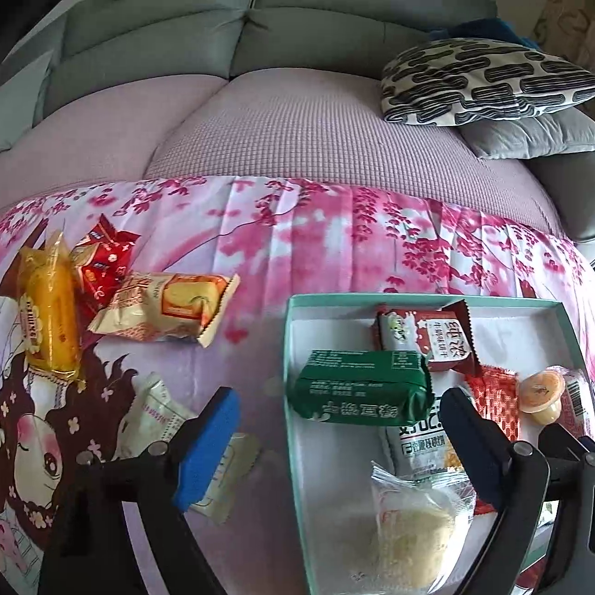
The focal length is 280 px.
[request] relative to the green snack packet near (348, 388), is the red packet near (100, 259) down or up in the photo
[reply] Up
[request] in the frame, does the green snack packet near (348, 388) sit left or right of the red packet near (100, 259)?
[reply] Right
[request] The yellow bread packet near (151, 307) doesn't move. Which way, right or left, does the green snack packet near (348, 388) need to travel in the image to reach it?
[reply] Left
